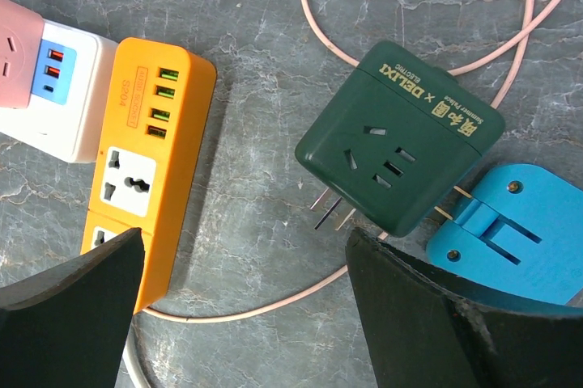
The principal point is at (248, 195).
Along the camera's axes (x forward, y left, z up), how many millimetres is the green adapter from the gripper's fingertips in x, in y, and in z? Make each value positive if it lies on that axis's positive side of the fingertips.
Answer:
-22, -58, 40
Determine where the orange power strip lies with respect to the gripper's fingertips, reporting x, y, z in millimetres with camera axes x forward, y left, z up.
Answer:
38, 44, 80
